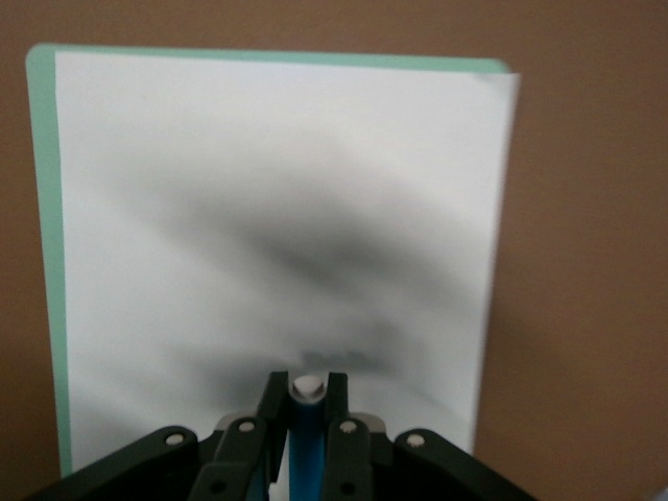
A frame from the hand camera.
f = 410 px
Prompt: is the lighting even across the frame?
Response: No, dim with soft shadows

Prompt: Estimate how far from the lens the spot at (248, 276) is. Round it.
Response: 20 cm

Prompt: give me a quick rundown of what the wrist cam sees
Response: A black two-finger gripper is holding a blue, pen-like cylinder with a pale end. Behind it is a blank white sheet with a green border showing along the top and left, all against a plain brown surface. Soft dark shadows fall across the sheet.

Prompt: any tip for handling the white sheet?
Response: Go gently, it could crease

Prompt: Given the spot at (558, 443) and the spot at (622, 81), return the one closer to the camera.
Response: The spot at (622, 81)

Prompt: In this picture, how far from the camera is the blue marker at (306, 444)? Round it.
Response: 15 cm

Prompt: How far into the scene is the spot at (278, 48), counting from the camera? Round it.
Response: 18 cm

